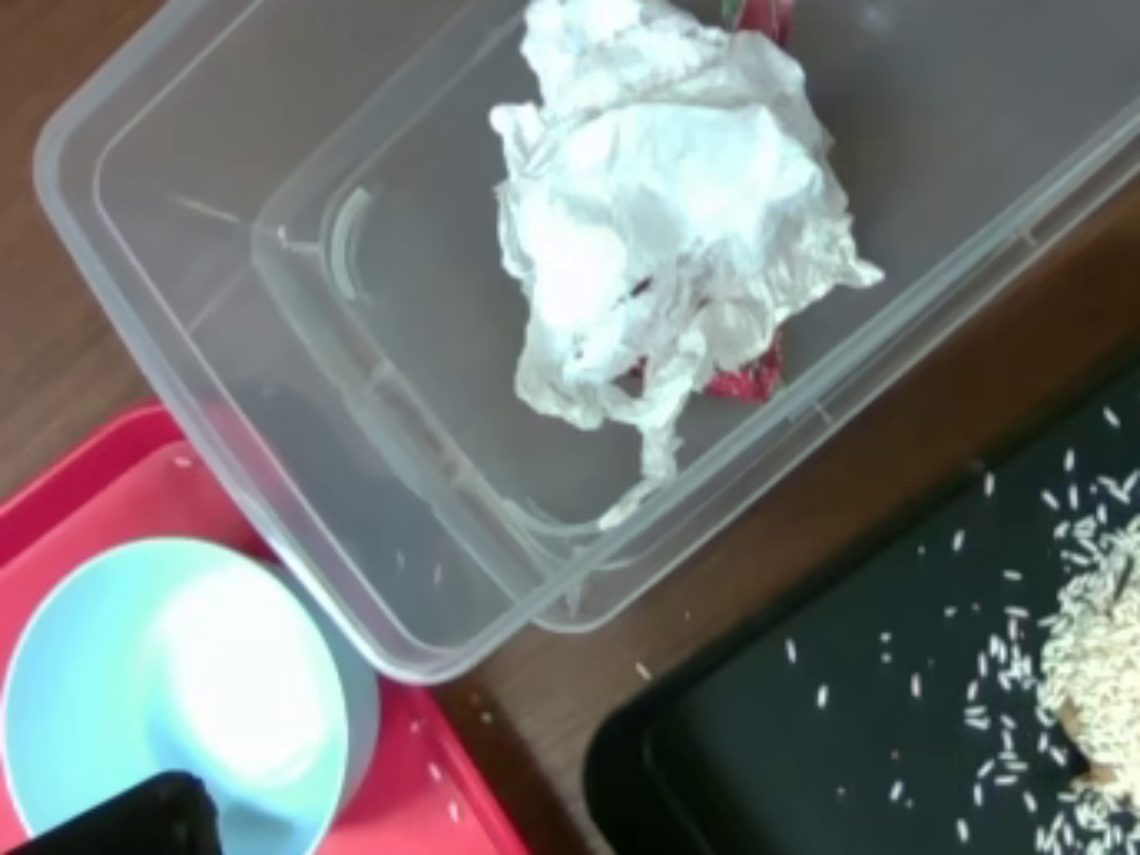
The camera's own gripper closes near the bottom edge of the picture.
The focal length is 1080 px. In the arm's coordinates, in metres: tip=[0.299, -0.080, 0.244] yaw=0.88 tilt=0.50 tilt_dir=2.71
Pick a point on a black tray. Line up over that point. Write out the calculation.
Black tray: pixel (753, 823)
Spot straight below the gripper: (842, 584)
Error right in the image: about -0.029 m
Error up in the image: about -0.078 m
Image right, in the arm's axes = (cos(yaw), sin(yaw)) = (cos(0.88), sin(0.88)) = (0.637, 0.771)
Image up, in the arm's axes = (-sin(yaw), cos(yaw)) = (-0.771, 0.637)
Move = error right * image right + error up * image up = -0.029 * (0.637, 0.771) + (-0.078) * (-0.771, 0.637) = (0.042, -0.072) m
New position = tip + move = (0.299, -0.080) + (0.042, -0.072) = (0.341, -0.152) m
Length of the move = sqrt(0.042^2 + (-0.072)^2) = 0.083 m
Lined up to begin with (within 0.02 m)? 0.083 >= 0.02, so no
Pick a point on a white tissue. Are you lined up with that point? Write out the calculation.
White tissue: pixel (671, 193)
Spot straight below the gripper: (842, 584)
Error right in the image: about -0.049 m
Error up in the image: about 0.115 m
Image right, in the arm's axes = (cos(yaw), sin(yaw)) = (cos(0.88), sin(0.88)) = (0.637, 0.771)
Image up, in the arm's axes = (-sin(yaw), cos(yaw)) = (-0.771, 0.637)
Move = error right * image right + error up * image up = -0.049 * (0.637, 0.771) + 0.115 * (-0.771, 0.637) = (-0.120, 0.035) m
New position = tip + move = (0.299, -0.080) + (-0.120, 0.035) = (0.179, -0.045) m
Length of the move = sqrt((-0.120)^2 + 0.035^2) = 0.125 m
Lined up (within 0.02 m)? 0.125 >= 0.02, so no
